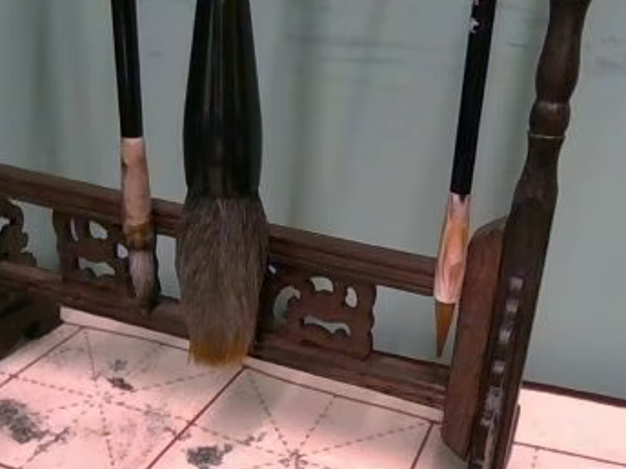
[request] Could you estimate how far the spot at (594,388) is from the camera (mm)? Digits only.
[reply] 353
[request] Is the camera more than 200 mm away from the spot at (66,255)?
[reply] yes
[request] What distance is the spot at (159,406) from the camera at (mm)? Digits only.
[reply] 335
[request] Does the spot at (20,444) lie beyond 100 mm of the camera?
[reply] yes
[request] Identify whichever of the spot at (339,189) and the spot at (364,282) lies farther from the camera.
[reply] spot at (339,189)
[request] If you measured straight from the spot at (66,255) to the spot at (594,388) with a ruler, what would you get (mm)? Digits only.
[reply] 261
